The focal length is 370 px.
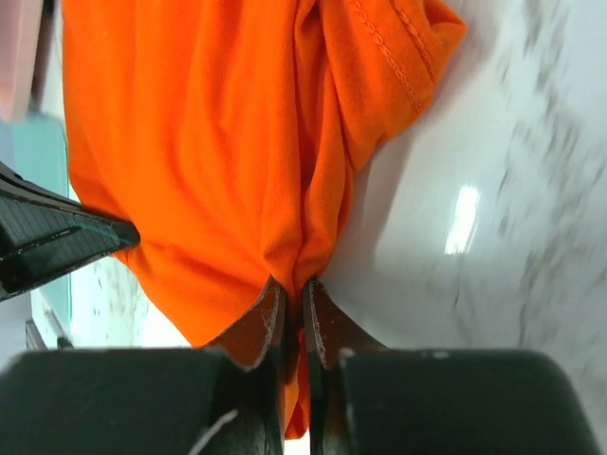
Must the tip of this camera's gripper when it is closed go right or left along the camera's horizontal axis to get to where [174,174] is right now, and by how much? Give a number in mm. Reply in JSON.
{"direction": "left", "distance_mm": 62}

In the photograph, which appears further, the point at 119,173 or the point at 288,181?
the point at 119,173

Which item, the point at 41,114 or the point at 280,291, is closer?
the point at 280,291

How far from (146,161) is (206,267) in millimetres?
69

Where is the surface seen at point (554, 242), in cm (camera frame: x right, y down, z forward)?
(6.5, 0.4, 9.4)

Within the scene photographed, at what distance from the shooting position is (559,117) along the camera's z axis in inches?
3.58

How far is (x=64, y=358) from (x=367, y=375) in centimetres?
2.9

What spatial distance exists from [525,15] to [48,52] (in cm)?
47.5

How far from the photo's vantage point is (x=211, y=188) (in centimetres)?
16.4

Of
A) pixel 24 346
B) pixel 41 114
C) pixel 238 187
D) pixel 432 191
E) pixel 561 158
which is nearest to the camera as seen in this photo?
pixel 561 158

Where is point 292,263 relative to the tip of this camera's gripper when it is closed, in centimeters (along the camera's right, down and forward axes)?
(-0.1, -0.9, -2.0)

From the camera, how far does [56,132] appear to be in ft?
1.349

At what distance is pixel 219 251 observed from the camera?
171 millimetres

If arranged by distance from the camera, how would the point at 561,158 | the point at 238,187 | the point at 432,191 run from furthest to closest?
the point at 238,187
the point at 432,191
the point at 561,158

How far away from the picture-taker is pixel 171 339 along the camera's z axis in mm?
257

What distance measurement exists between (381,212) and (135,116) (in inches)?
6.02

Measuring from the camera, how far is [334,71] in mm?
113

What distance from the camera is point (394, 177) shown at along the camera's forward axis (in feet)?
0.408

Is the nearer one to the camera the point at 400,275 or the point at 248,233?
the point at 400,275

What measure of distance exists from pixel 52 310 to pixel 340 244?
0.527m

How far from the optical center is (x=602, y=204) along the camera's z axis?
87 millimetres

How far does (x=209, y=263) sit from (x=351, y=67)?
11.2cm

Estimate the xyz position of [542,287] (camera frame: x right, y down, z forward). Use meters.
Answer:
(0.063, 0.016, 0.097)

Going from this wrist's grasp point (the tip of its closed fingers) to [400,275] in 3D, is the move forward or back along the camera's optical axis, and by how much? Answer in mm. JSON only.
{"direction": "back", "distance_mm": 23}

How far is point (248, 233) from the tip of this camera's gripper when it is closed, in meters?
0.028

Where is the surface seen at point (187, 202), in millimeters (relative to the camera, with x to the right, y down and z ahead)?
(-55, -13, 180)

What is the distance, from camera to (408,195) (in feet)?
0.398
